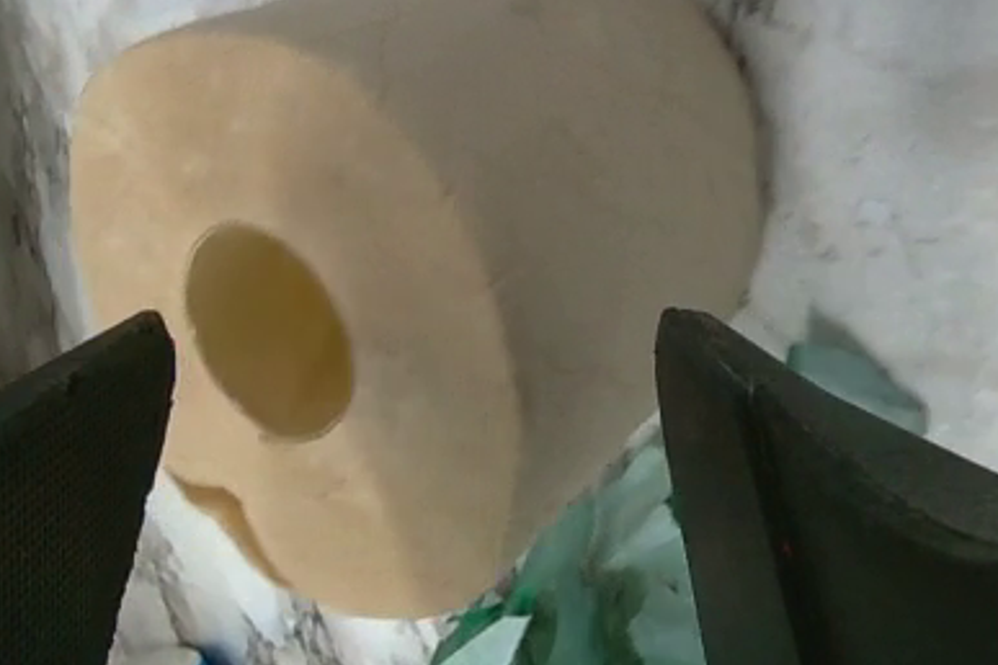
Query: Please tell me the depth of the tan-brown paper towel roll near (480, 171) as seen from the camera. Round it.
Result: Roughly 0.15 m from the viewpoint.
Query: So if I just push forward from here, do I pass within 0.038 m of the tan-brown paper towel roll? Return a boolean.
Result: True
